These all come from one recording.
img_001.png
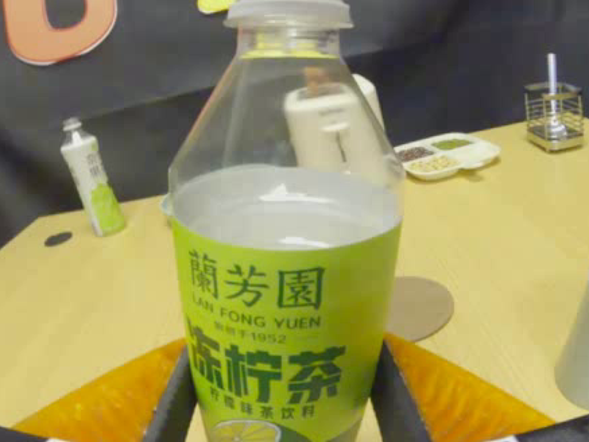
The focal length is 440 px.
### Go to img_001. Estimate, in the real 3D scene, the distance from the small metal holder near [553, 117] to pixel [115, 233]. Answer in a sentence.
My estimate is 0.709 meters.

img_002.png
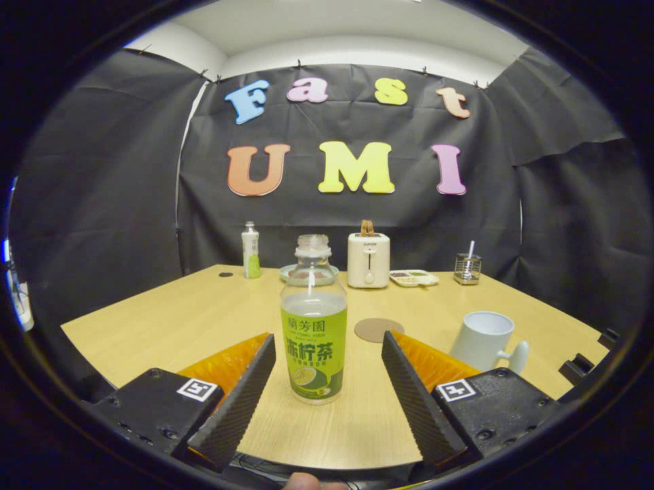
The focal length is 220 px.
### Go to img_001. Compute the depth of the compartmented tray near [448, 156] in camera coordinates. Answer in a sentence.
It's roughly 0.621 meters from the lens.

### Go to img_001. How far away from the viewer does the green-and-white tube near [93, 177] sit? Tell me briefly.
Around 0.597 meters.

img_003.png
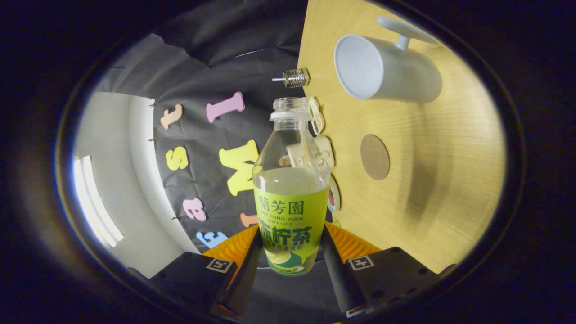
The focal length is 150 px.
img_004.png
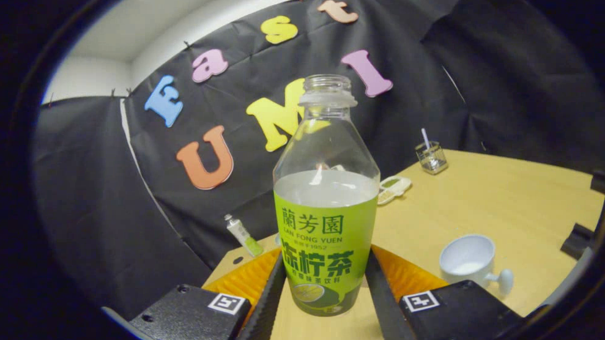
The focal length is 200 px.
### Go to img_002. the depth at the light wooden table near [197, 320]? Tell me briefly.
Approximately 0.357 meters.

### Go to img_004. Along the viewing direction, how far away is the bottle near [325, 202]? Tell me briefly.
Somewhere near 0.087 meters.

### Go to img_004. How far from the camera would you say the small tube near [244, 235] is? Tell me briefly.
About 0.639 meters from the camera.

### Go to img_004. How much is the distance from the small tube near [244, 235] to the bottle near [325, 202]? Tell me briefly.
Approximately 0.643 meters.

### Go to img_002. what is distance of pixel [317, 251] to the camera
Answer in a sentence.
That's 0.169 meters.

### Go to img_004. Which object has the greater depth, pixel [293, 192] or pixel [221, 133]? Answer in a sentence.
My answer is pixel [221, 133].

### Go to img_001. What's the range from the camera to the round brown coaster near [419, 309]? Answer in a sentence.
I'd estimate 0.338 meters.

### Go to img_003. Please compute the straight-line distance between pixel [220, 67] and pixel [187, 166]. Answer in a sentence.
I get 0.836 meters.

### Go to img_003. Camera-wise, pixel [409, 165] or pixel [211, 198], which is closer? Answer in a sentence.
Pixel [409, 165] is nearer.

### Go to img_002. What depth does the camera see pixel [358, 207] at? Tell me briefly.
0.884 meters or so.

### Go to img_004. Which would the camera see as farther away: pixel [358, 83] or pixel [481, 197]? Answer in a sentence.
It's pixel [358, 83].

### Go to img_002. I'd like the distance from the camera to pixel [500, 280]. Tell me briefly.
Somewhere near 0.829 meters.

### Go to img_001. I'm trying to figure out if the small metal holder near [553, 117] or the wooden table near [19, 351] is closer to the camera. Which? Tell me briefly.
The wooden table, I think.

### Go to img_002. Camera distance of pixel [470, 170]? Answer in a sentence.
Pixel [470, 170] sits about 0.823 meters away.

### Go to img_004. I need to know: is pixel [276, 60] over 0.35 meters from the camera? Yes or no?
Yes.

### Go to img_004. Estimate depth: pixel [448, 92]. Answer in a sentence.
Its depth is about 0.725 meters.

